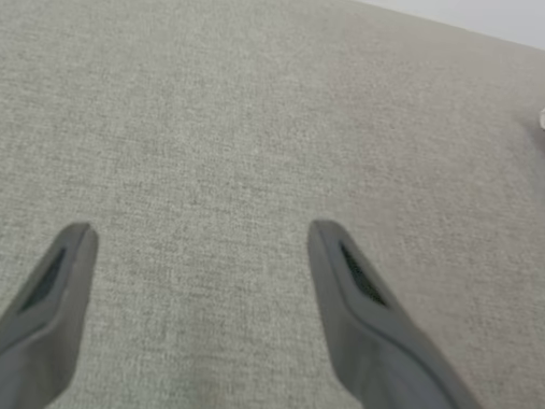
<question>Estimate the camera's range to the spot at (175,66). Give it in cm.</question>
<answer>24.1cm</answer>
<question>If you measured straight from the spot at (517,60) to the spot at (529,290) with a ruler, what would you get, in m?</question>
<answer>0.225m</answer>
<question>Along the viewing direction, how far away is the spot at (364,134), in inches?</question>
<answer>9.7in</answer>
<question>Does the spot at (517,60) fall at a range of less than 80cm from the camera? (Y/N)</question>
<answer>Y</answer>
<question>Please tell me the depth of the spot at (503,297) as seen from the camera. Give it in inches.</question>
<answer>8.1in</answer>
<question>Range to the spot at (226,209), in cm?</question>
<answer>18.9cm</answer>
